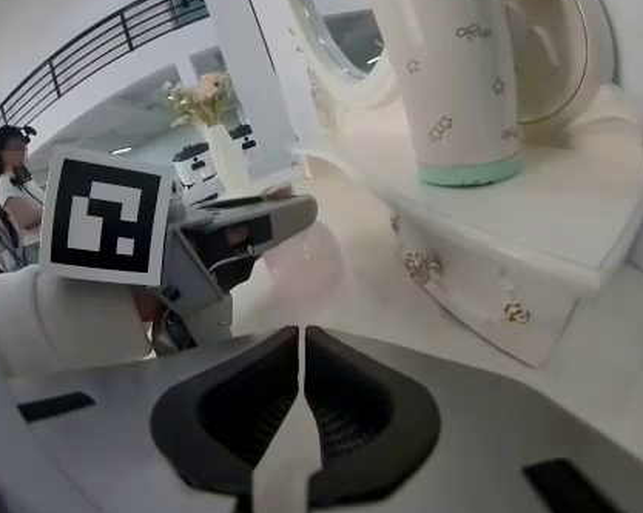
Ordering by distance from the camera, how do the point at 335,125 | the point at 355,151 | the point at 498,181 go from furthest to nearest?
the point at 335,125, the point at 355,151, the point at 498,181

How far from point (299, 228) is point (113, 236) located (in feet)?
0.425

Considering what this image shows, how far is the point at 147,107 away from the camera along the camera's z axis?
2.874 meters

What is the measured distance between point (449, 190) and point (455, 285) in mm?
61

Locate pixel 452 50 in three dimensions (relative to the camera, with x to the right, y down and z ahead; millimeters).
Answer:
(63, -91, 74)

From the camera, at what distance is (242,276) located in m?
0.181

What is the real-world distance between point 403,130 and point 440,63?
249 millimetres

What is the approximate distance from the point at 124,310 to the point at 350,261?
20.6 cm

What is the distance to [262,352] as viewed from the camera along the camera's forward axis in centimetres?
8.9

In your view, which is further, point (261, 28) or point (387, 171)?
point (261, 28)

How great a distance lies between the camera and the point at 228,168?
520mm

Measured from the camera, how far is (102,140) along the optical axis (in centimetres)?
304.4

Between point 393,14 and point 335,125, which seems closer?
point 393,14

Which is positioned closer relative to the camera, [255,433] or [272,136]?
[255,433]

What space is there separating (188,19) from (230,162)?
11.960 feet

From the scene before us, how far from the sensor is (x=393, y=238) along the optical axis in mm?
265

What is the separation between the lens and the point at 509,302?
0.341 feet

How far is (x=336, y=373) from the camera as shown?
89mm

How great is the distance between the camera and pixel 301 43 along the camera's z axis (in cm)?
43.3

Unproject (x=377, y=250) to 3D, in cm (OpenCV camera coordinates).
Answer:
(6.1, -0.6, 25.5)

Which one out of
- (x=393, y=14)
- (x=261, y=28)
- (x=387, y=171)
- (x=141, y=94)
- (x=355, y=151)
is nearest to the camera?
(x=393, y=14)

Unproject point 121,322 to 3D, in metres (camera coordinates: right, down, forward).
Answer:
(-0.109, 0.041, 0.103)

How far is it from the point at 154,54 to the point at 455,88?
3.887 metres
